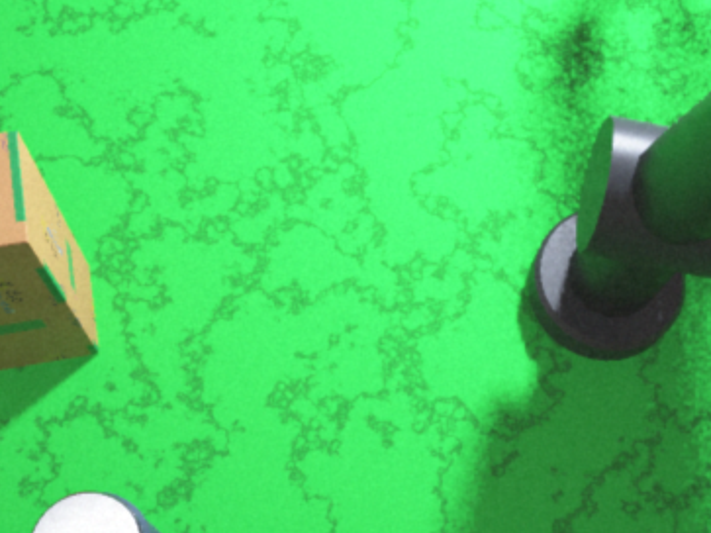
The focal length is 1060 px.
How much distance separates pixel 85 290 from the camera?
777mm

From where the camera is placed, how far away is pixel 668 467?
0.778 metres

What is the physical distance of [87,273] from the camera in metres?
0.803

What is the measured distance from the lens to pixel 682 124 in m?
0.540

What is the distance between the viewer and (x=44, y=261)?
0.634 m

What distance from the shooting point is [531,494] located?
2.514ft
